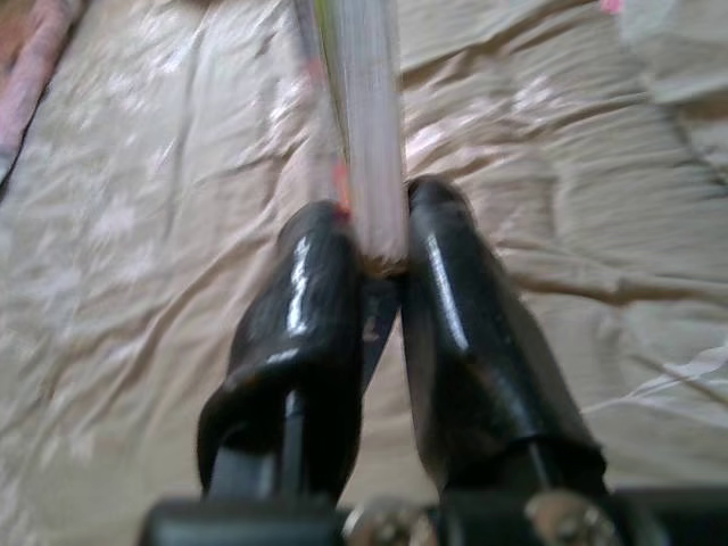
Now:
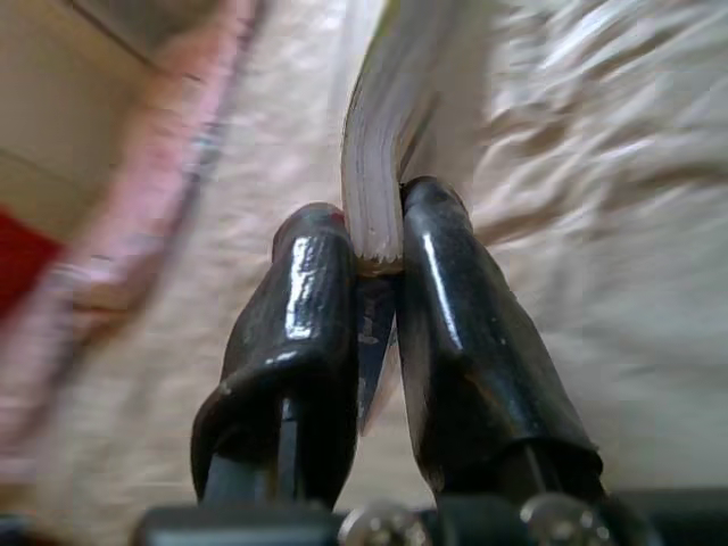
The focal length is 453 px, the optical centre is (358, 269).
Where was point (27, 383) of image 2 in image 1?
out of view
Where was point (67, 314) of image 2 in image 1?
out of view
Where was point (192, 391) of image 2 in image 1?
[45, 474]
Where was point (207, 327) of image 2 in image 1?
[62, 394]
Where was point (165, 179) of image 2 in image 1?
out of view
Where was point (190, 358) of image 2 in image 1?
[37, 433]
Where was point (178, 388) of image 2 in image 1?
[19, 472]
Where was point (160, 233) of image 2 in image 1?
out of view
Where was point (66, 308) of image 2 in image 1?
out of view
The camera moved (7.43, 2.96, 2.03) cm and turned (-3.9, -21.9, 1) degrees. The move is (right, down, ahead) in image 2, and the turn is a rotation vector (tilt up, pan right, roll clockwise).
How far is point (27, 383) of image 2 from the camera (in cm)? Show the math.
Match in image 1: out of view, so can't triangulate
Depth ≈ 84.9 cm
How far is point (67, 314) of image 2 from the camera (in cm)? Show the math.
Match in image 1: out of view, so can't triangulate
Depth ≈ 79.6 cm
